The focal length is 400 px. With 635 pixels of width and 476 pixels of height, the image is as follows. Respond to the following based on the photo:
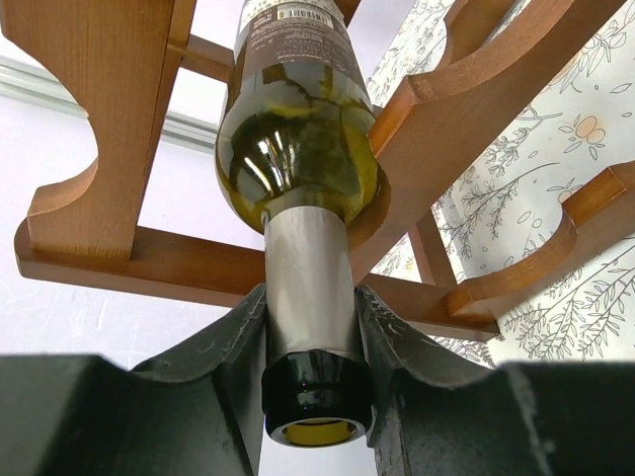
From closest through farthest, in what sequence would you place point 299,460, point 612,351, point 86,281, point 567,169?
1. point 86,281
2. point 612,351
3. point 567,169
4. point 299,460

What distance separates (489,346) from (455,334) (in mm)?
32

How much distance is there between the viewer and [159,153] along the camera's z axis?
0.514m

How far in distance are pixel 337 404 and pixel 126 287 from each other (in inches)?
4.83

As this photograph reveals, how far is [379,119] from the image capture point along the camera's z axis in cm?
14.1

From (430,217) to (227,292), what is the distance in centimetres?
18.6

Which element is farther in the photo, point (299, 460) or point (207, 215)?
point (207, 215)

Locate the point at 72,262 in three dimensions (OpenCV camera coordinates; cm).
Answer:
(-10.3, 1.1, 16.6)

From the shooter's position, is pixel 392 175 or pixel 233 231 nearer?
pixel 392 175

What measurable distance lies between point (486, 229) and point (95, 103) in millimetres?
257

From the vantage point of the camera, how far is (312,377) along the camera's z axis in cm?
10.3

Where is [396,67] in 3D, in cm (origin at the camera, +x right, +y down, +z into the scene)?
(9.4, -20.4, 47.2)

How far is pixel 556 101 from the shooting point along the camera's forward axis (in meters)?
0.254

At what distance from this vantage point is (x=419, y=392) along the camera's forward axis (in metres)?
0.060

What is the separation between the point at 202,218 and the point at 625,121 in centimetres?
41.1

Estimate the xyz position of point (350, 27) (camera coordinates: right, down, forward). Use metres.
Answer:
(0.040, -0.254, 0.478)

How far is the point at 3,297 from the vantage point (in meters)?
0.337

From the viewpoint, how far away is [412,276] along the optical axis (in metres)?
0.355

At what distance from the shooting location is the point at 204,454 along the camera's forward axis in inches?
2.51

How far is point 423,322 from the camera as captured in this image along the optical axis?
9.31 inches

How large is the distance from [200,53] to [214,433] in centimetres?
31.1

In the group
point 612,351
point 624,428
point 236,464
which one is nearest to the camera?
point 624,428

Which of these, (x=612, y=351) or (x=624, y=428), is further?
(x=612, y=351)
